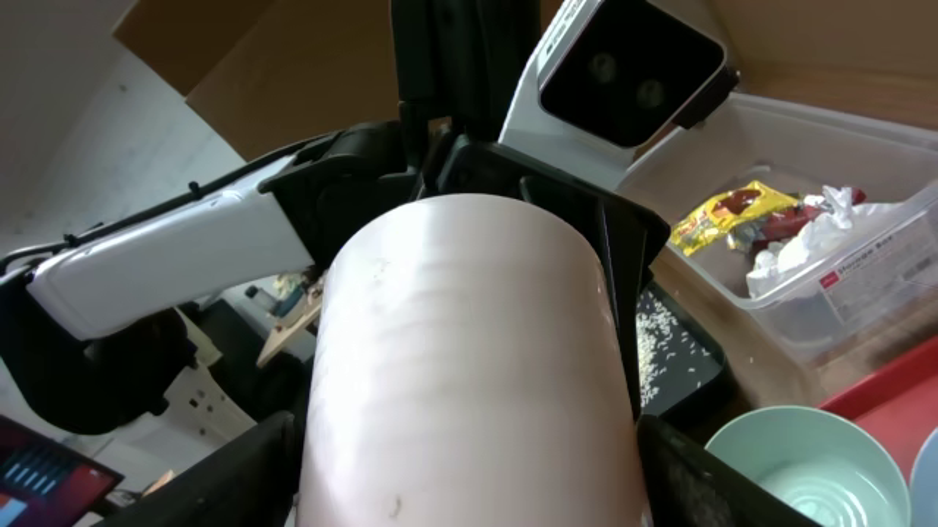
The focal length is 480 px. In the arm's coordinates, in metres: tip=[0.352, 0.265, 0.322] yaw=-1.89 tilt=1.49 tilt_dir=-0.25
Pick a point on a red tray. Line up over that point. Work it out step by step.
Red tray: at (890, 401)
Where the gripper would land: (463, 436)
Error right in the picture ≈ 0.116 m
Error up in the picture ≈ 0.173 m
Picture right, in the arm's axes = (cos(yaw), sin(yaw)) = (cos(-1.89), sin(-1.89)) = (-0.314, -0.949)
Picture up, in the arm's axes = (-sin(yaw), cos(yaw)) = (0.949, -0.314)
Move = error right × picture right + error up × picture up = 0.116 × (-0.314, -0.949) + 0.173 × (0.949, -0.314) = (0.128, -0.164) m
New position = tip + move = (0.352, 0.265) + (0.128, -0.164) = (0.480, 0.101) m
Distance to move = √(0.128² + (-0.164)²) = 0.208 m
Already lined up (within 0.02 m)? 0.208 ≥ 0.02, so no
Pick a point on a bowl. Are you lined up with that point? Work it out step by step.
Bowl: at (809, 456)
Where the gripper would land: (463, 436)
Error right in the picture ≈ 0.051 m
Error up in the picture ≈ 0.155 m (measured in the arm's xy plane; from this camera angle, the point appears below the landing spot)
Picture right, in the arm's axes = (cos(yaw), sin(yaw)) = (cos(-1.89), sin(-1.89)) = (-0.314, -0.949)
Picture up, in the arm's axes = (-sin(yaw), cos(yaw)) = (0.949, -0.314)
Move = error right × picture right + error up × picture up = 0.051 × (-0.314, -0.949) + 0.155 × (0.949, -0.314) = (0.131, -0.097) m
New position = tip + move = (0.352, 0.265) + (0.131, -0.097) = (0.483, 0.168) m
Distance to move = √(0.131² + (-0.097)²) = 0.163 m
Lined up (within 0.02 m)? 0.163 ≥ 0.02, so no
